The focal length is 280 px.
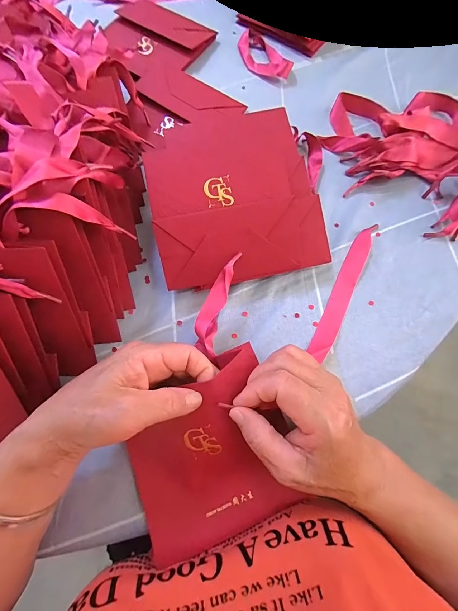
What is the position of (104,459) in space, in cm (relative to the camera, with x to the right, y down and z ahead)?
(-11.0, 13.6, 24.8)

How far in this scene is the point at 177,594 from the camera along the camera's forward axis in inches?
7.33

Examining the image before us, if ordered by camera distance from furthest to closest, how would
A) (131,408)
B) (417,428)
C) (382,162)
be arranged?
(417,428) > (382,162) > (131,408)

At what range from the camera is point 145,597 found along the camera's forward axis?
18.4 centimetres

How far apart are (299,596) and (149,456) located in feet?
0.47

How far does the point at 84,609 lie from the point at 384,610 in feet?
0.60

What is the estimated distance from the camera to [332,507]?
21.9 centimetres

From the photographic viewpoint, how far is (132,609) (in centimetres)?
17.8

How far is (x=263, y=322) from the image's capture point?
29.5cm

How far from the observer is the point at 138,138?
0.30m

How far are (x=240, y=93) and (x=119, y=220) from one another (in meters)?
0.28

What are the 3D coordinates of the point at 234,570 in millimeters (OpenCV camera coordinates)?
(4, 180, 192)

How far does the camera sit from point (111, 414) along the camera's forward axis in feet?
0.57

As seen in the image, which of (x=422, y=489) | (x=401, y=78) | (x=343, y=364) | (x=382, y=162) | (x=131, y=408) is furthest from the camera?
(x=401, y=78)

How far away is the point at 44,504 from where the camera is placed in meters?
0.20

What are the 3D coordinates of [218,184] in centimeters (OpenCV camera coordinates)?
(-1.1, -12.0, 28.0)

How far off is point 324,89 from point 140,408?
0.48 meters

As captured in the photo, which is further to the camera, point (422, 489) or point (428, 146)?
point (428, 146)

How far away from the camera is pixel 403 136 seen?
0.34 m

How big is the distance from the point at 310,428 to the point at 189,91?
1.467 ft

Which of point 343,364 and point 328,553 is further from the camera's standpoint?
point 343,364

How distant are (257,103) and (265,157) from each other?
161 mm

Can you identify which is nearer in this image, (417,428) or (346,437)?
(346,437)
